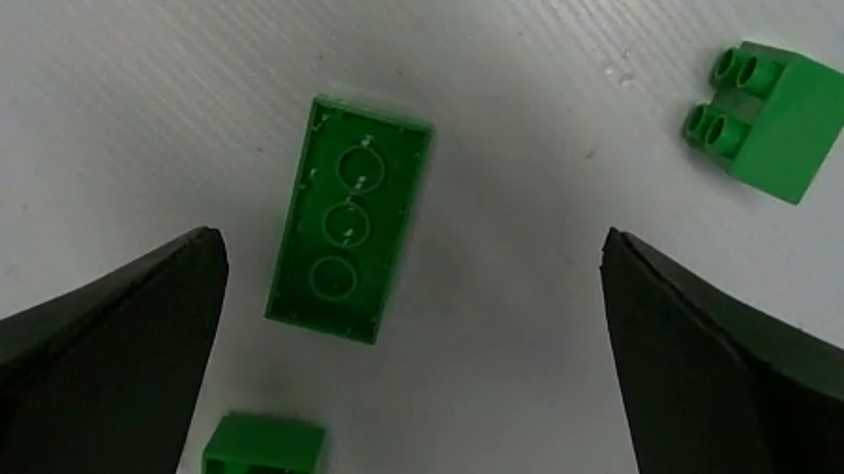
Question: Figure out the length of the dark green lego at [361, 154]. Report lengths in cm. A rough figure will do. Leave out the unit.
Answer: 6

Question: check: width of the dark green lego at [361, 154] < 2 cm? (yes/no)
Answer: No.

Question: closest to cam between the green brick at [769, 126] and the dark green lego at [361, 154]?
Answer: green brick

